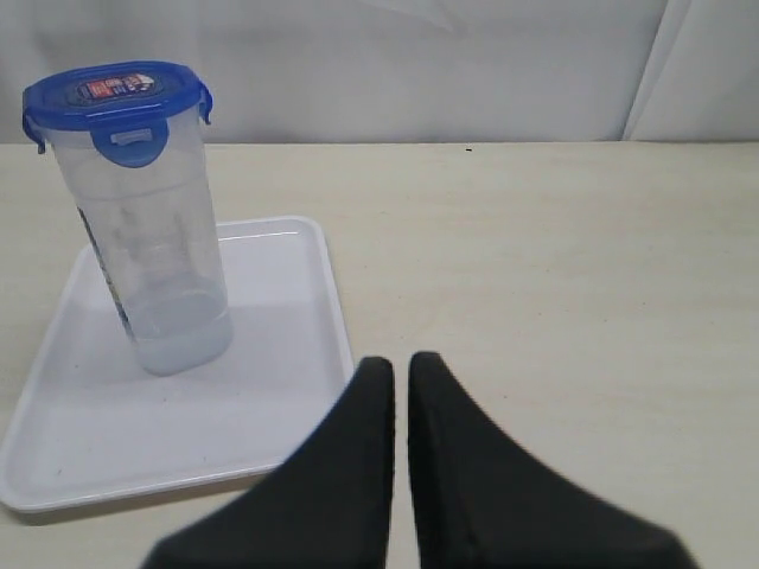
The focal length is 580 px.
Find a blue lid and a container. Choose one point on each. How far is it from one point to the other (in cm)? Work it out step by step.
Blue lid: at (112, 100), depth ≈ 29.6 cm
Container: at (120, 123), depth ≈ 28.6 cm
Gap in the image plane ≈ 1.6 cm
Depth gap = 29.6 - 28.6 = 1.0 cm
Total distance = √(gap in the image plane² + depth gap²) = √(1.6² + 1.0²) = 1.9 cm
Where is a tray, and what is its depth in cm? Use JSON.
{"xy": [101, 429], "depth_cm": 34.9}
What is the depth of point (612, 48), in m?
0.630
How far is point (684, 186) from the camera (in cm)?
61.9
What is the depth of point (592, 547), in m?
0.052
